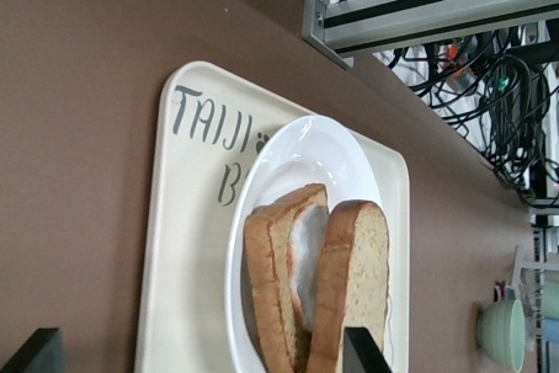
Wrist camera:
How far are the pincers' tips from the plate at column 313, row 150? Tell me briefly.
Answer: Roughly 9.6 inches.
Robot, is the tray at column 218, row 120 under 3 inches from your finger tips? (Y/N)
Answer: N
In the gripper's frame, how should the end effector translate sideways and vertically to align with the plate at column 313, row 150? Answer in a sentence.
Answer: Move 2.9 inches right and 1.9 inches up.
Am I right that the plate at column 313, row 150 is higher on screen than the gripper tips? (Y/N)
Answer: Y.
